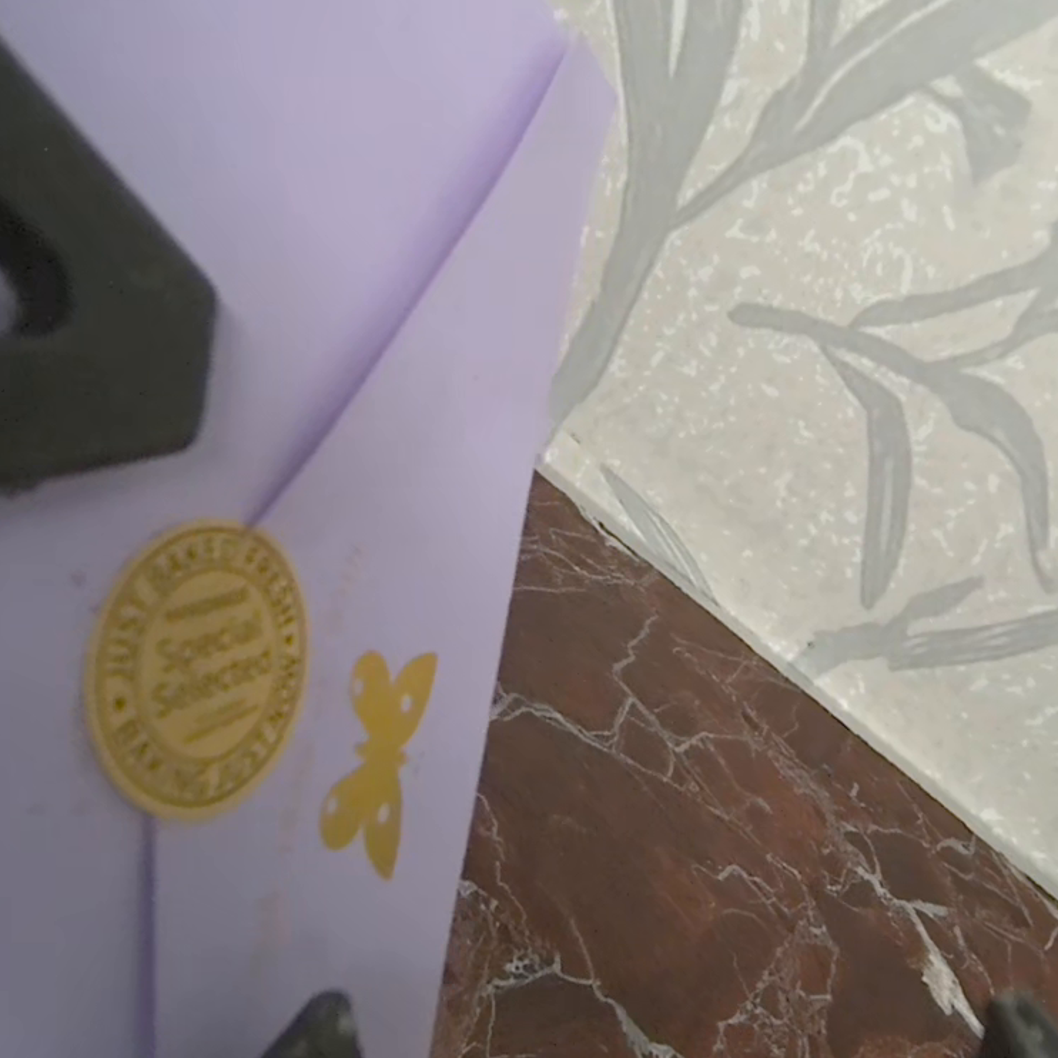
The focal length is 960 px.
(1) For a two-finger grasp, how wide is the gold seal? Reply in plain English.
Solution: Probably around 22mm.
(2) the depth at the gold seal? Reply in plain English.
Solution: 89mm, roughly.
